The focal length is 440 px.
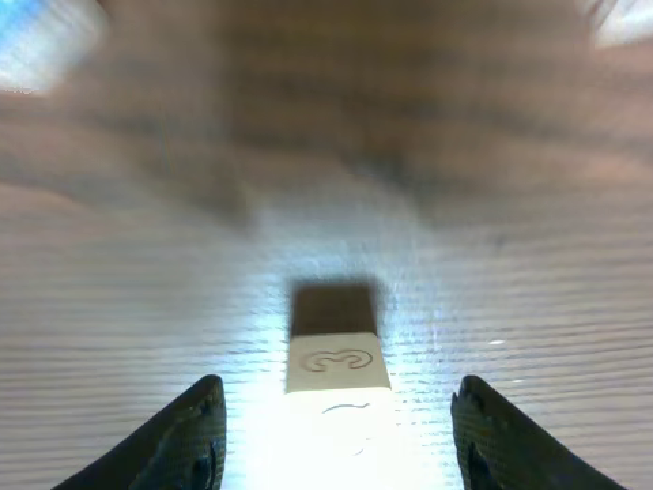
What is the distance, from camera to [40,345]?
14.5 cm

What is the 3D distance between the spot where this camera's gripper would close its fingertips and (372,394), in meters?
0.027

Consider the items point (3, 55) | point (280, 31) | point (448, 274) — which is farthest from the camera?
point (448, 274)

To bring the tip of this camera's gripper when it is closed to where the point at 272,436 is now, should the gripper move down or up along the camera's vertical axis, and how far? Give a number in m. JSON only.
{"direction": "down", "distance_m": 0.034}

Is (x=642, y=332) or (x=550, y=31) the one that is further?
(x=642, y=332)

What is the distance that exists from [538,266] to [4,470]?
0.198 m

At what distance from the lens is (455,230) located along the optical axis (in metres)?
0.138

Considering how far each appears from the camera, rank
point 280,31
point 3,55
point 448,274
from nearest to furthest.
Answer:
point 3,55, point 280,31, point 448,274

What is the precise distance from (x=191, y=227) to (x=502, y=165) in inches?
3.80

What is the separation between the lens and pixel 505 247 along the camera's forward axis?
140 millimetres

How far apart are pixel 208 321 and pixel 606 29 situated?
0.144 metres

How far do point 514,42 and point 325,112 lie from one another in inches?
2.24

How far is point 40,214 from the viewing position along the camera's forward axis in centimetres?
13.3

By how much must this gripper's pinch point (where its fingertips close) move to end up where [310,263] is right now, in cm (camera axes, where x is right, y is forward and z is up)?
(-0.6, 4.5, 2.8)

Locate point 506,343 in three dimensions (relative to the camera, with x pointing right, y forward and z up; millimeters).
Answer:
(62, 150, -34)

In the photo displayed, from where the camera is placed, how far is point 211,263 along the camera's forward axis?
0.139 metres

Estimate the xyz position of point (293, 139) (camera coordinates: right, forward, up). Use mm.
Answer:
(-10, 129, 31)

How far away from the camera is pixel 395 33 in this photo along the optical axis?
12.2 cm

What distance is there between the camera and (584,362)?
153 mm

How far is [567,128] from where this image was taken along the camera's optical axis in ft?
0.427

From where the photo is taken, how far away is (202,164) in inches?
5.13

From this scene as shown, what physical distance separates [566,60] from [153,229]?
0.431 ft

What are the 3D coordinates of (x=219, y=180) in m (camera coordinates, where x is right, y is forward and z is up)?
(-0.032, 0.132, 0.019)

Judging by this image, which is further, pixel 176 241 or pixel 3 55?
pixel 176 241

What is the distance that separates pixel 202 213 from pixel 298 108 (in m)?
0.042

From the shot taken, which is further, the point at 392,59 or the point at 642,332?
the point at 642,332

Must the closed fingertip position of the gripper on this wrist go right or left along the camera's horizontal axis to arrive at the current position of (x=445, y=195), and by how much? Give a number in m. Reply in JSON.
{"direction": "right", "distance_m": 0.035}
